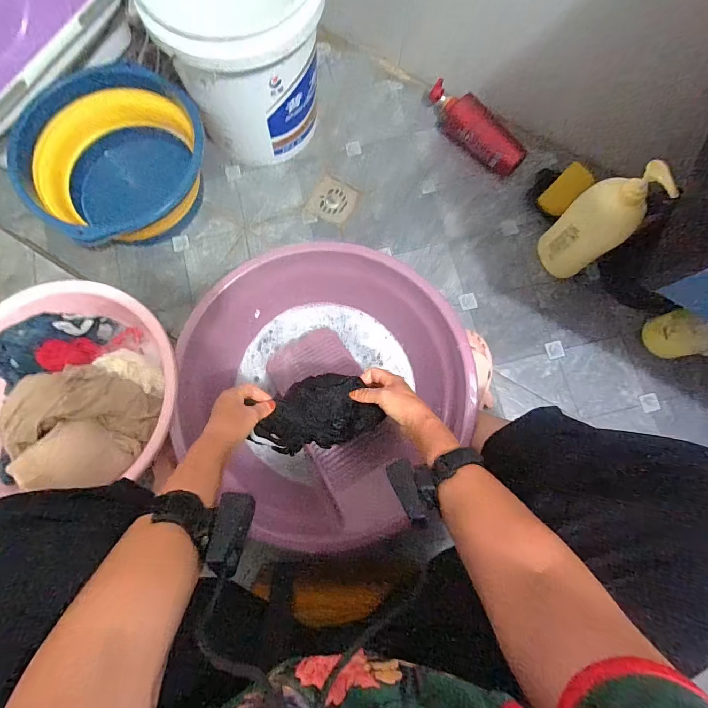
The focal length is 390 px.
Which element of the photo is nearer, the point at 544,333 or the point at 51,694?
the point at 51,694

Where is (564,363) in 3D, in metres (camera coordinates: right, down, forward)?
(0.433, 0.016, 0.822)

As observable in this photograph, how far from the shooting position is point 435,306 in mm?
662

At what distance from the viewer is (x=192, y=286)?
31.96 inches

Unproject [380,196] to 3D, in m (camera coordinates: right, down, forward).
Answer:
(0.059, -0.363, 0.878)

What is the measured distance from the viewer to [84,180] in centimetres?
82.0

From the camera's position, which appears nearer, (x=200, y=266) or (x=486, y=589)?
(x=486, y=589)

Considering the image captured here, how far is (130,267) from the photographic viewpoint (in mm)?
798

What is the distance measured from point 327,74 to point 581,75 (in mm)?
571

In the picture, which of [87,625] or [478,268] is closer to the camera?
[87,625]

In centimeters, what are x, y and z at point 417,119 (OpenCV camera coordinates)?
(15.1, -57.0, 92.4)

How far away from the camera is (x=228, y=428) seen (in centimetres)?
46.4

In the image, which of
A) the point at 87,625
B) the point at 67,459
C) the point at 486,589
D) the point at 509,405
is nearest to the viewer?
the point at 87,625

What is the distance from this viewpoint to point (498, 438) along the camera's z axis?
0.544m

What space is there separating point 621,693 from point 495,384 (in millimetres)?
621

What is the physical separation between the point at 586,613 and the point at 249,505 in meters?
0.287

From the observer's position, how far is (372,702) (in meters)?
0.257

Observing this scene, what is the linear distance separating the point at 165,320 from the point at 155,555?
57.6cm

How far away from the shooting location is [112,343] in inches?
27.26

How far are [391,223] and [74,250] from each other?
719 mm

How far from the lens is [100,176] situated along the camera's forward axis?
2.758 ft

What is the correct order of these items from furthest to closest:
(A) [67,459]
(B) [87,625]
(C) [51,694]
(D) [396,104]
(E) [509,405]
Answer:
(D) [396,104] → (E) [509,405] → (A) [67,459] → (B) [87,625] → (C) [51,694]

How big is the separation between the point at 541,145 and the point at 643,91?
18.3 cm
